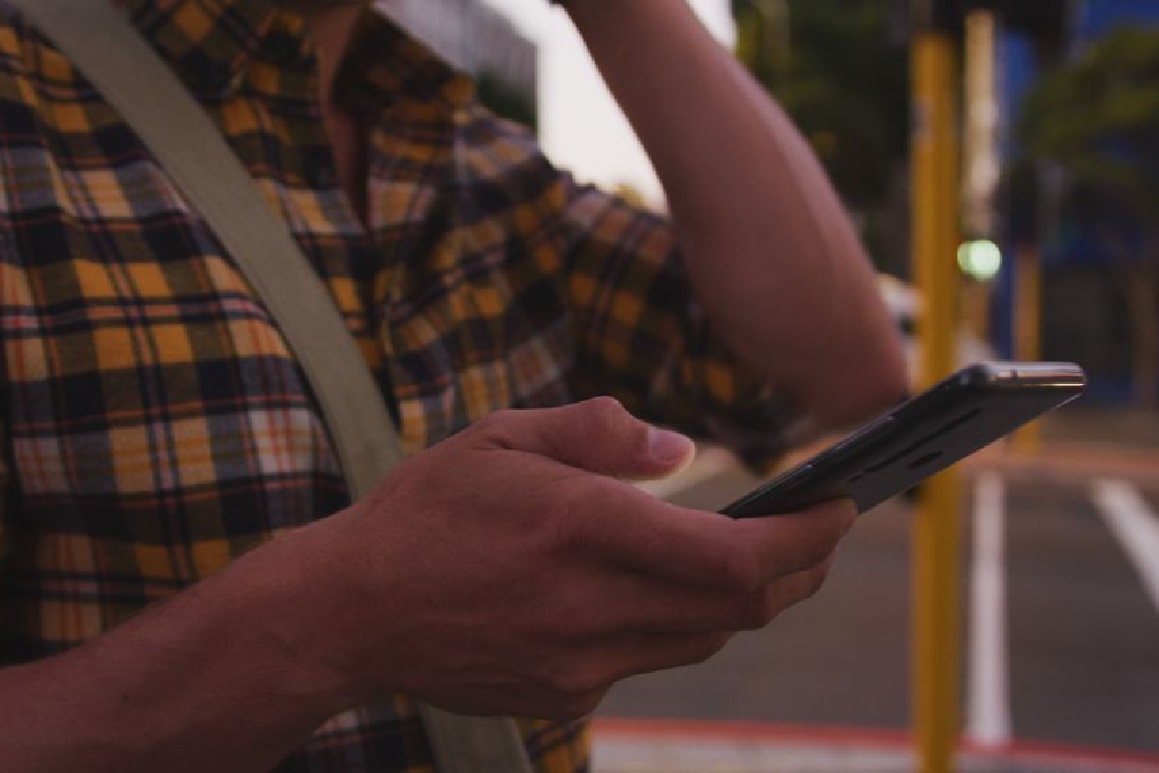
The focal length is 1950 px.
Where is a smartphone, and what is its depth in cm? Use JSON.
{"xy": [919, 438], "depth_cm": 55.7}
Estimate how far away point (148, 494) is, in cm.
69.7
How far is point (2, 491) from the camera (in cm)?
68.3
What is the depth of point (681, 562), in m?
0.547
